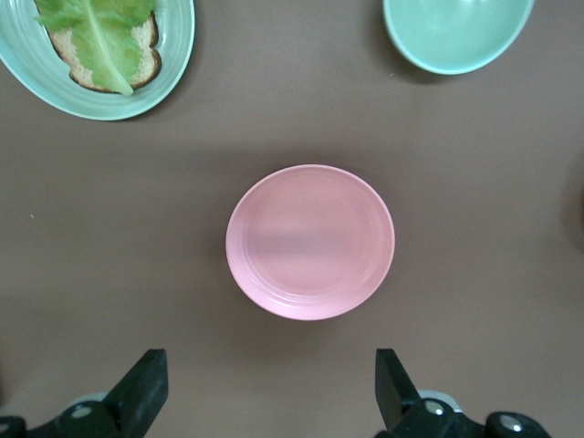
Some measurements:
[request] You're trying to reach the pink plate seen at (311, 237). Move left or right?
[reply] Right
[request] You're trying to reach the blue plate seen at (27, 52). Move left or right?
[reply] Left
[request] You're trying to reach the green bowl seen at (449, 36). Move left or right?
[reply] Right
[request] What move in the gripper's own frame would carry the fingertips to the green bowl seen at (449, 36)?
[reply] 16.8 cm to the right, 23.4 cm up and 21.6 cm forward
